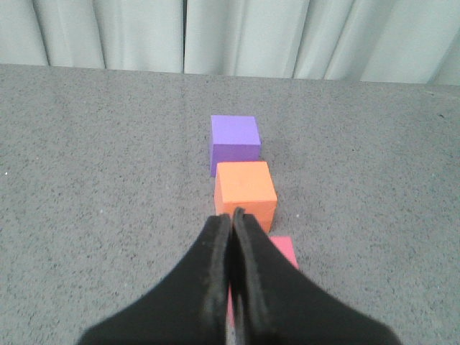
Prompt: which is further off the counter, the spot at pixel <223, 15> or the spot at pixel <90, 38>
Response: The spot at pixel <223, 15>

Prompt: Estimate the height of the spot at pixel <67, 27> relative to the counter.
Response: 75 millimeters

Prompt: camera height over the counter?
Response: 348 millimeters

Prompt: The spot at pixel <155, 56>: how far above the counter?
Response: 31 millimeters

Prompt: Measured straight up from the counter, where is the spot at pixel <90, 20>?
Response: 88 millimeters

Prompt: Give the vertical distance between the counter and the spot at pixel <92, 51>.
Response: 35 millimeters

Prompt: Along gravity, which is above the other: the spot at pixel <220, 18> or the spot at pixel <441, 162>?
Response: The spot at pixel <220, 18>

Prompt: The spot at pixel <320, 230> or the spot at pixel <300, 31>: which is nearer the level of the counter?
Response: The spot at pixel <320, 230>

